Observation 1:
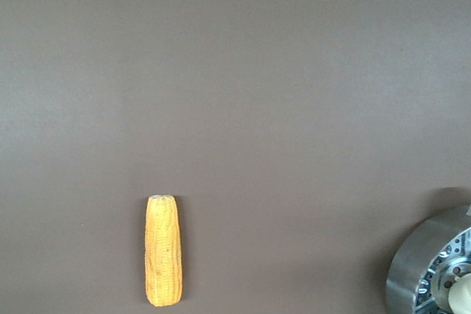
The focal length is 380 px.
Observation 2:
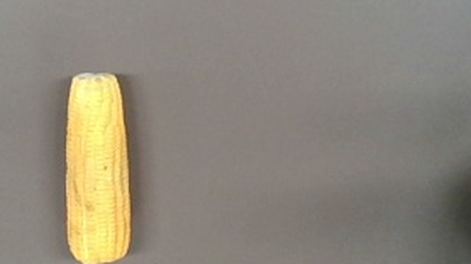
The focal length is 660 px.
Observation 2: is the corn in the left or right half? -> left
